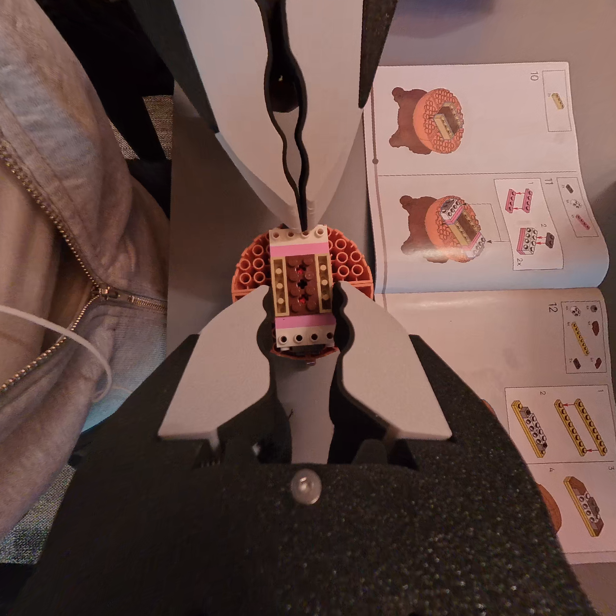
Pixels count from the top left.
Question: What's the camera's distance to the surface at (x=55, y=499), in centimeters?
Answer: approx. 81.7 centimeters

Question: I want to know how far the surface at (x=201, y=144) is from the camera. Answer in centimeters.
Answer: approx. 21.3 centimeters

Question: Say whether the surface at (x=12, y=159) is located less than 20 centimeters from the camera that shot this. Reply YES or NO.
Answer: YES

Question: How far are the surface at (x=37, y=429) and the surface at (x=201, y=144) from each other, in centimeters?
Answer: approx. 22.1 centimeters

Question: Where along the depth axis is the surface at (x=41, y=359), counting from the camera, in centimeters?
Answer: approx. 12.3 centimeters

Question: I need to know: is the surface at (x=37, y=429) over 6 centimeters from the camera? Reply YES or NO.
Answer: YES

